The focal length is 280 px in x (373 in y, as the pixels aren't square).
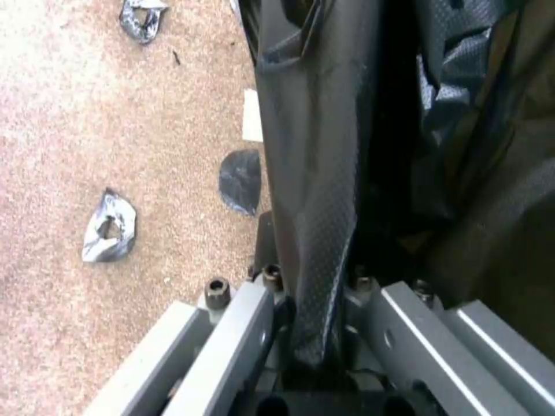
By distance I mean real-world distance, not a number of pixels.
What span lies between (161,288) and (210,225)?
2.94 inches

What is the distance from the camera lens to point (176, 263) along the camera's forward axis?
1.040ft

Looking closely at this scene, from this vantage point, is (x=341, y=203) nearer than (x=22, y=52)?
Yes

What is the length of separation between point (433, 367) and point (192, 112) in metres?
0.33

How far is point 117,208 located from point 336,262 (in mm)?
291

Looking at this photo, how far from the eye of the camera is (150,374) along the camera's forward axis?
0.07m

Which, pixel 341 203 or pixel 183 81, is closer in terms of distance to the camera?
pixel 341 203

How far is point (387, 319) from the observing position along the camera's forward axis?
0.286 feet

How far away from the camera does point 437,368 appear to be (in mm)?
68

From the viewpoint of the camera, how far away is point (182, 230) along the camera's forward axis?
32.3cm

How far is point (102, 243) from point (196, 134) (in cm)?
13.7

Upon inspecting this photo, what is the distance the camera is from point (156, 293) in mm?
310

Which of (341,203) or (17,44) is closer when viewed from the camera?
(341,203)

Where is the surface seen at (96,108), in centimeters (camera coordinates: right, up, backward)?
(-21.0, 8.8, -32.5)

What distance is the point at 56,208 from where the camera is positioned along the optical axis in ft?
1.00

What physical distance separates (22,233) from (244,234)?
235 millimetres

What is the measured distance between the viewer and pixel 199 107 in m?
0.34

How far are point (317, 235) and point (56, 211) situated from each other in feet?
1.08

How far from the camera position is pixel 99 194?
1.028ft

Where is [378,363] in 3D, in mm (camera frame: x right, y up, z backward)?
(33, -38, -94)

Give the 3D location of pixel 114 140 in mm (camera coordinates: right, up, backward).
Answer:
(-188, 61, -324)
